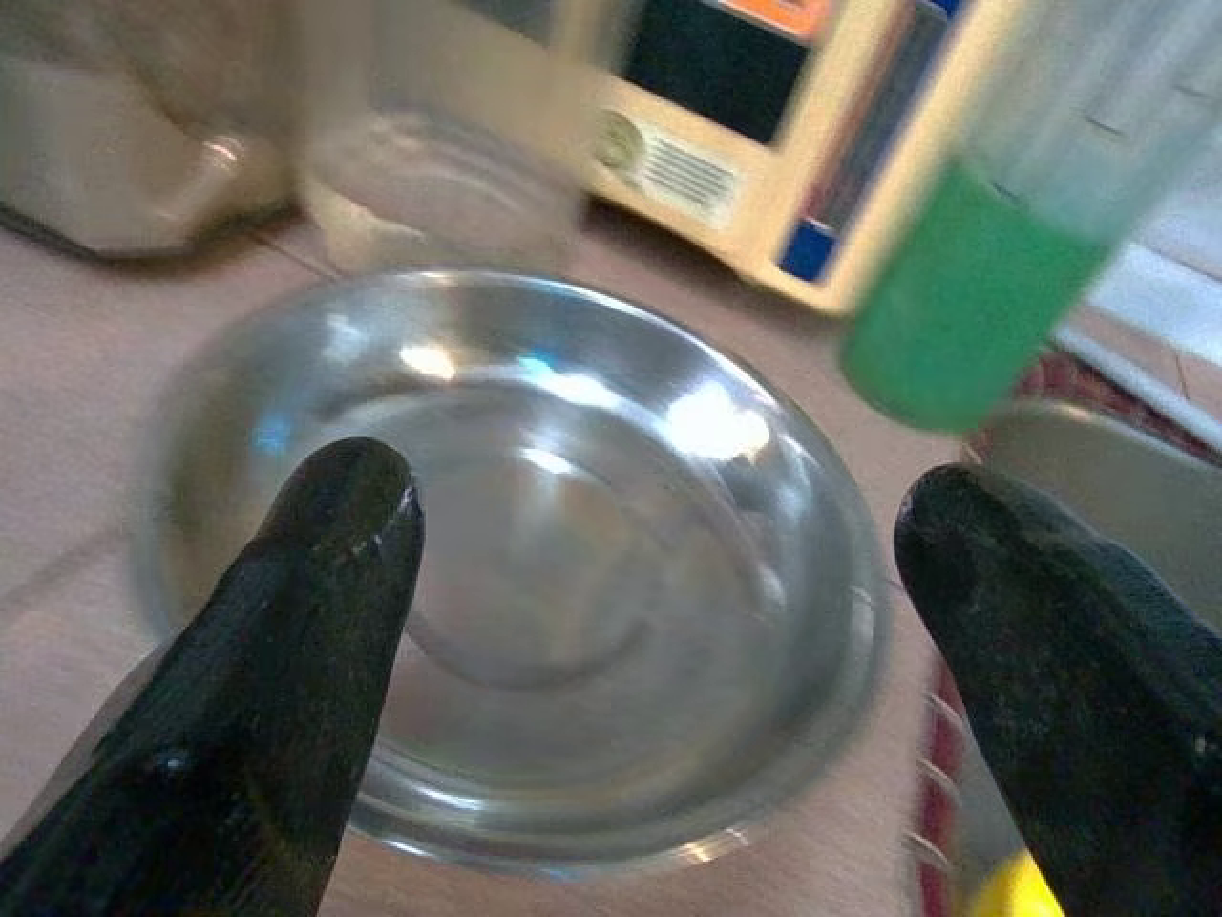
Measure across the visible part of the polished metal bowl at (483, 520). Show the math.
Real size: about 16.0 cm
Edge pixels: (280, 306), (762, 813)
Size in the image = sqrt((762 - 280)^2 + (813 - 306)^2) = 700 px
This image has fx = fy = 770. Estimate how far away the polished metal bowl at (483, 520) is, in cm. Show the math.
Depth = focal length * real size / size in the image = 770 * 16.0 / 700 = 17.6 cm
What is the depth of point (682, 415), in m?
0.223
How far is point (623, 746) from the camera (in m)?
0.164
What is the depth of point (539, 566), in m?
0.194
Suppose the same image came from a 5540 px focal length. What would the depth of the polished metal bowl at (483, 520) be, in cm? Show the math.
Depth = focal length * real size / size in the image = 5540 * 16.0 / 700 = 126.6 cm
